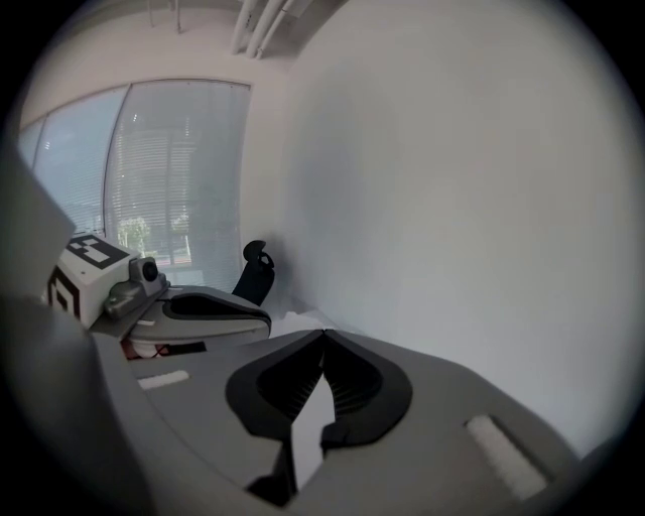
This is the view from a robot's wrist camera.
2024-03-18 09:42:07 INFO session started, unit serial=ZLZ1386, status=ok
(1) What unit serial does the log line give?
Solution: The log line gives the unit serial as ZLZ1386.
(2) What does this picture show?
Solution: It shows a room seen through a fisheye lens, with a grey and black gripper in the foreground, a cube with black and white markers on the left, a large window and a bare wall.
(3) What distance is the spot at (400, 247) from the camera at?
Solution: Approximately 33.4 cm.
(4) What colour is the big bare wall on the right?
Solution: White or pale grey
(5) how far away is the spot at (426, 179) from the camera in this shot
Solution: The spot at (426, 179) sits about 25.4 cm away.
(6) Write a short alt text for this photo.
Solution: A wide-angle view over a grey gripper with black fingers, facing a plain wall and a window with blinds.
